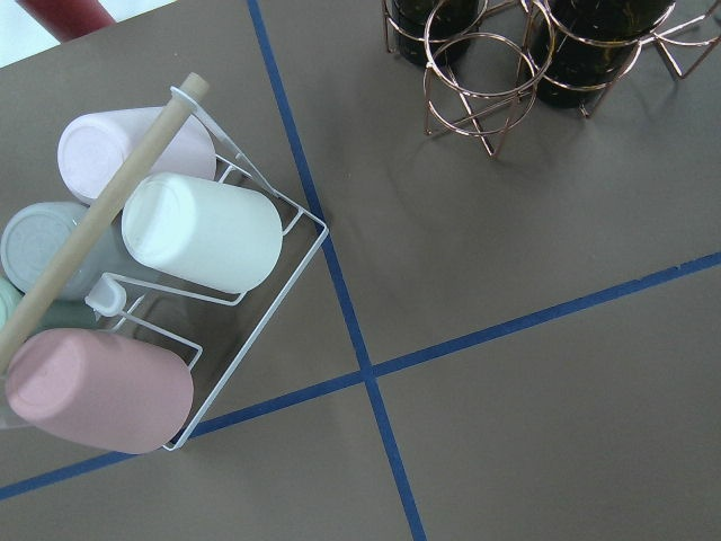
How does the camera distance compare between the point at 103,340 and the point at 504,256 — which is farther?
the point at 504,256

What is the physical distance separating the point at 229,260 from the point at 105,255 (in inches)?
2.93

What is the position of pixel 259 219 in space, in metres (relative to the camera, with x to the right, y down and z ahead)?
(-0.068, -0.036, 0.351)

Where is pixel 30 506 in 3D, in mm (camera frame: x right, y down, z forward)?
(-284, 202, 448)

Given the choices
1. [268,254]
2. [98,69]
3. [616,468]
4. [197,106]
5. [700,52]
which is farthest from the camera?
[98,69]

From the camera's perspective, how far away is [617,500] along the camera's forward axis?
40.2 centimetres

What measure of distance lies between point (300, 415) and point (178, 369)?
0.11 meters

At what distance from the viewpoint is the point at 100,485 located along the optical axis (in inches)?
17.51

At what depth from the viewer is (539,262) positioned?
438mm

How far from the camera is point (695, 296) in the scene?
42.1 centimetres

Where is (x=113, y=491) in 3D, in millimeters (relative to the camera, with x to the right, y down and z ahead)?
(-210, 186, 443)

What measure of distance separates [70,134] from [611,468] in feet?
1.48

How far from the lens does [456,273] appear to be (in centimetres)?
44.4

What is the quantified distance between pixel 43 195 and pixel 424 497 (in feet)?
1.44

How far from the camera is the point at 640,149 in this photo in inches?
17.53

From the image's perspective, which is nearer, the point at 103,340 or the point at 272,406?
the point at 103,340

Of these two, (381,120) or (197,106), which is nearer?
(197,106)

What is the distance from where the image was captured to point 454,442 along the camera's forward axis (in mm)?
421

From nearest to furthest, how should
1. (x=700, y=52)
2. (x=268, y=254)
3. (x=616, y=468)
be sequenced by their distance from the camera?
(x=268, y=254), (x=616, y=468), (x=700, y=52)

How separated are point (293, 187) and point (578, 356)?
28.2 cm

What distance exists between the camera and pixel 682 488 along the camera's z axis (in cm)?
39.8

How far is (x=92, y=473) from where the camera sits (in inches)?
17.60

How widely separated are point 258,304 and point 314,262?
0.06 metres
